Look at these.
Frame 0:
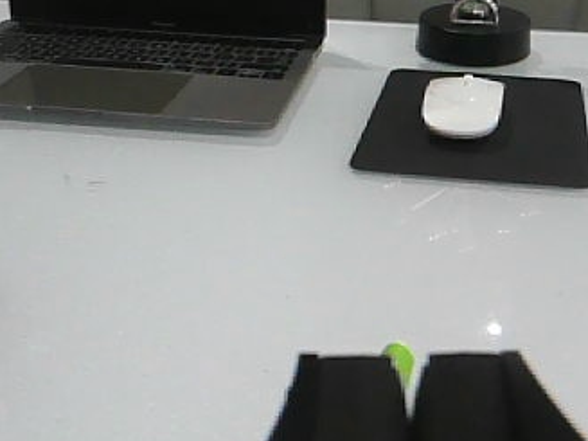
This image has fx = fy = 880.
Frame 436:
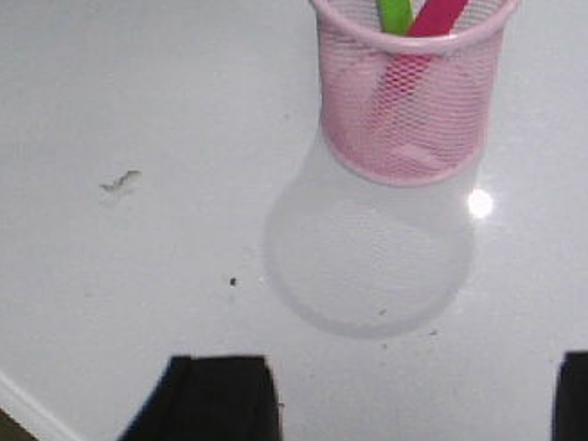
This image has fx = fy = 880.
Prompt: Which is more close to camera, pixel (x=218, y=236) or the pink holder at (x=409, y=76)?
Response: pink holder at (x=409, y=76)

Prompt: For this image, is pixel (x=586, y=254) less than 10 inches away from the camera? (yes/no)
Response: no

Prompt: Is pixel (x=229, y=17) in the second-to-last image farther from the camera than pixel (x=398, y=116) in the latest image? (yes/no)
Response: yes

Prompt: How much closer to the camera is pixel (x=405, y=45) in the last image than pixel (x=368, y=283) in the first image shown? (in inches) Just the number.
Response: 5.8

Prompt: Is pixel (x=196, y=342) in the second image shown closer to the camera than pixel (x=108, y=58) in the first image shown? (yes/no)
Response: yes

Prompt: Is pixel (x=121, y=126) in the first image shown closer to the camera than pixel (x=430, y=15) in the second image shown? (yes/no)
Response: no

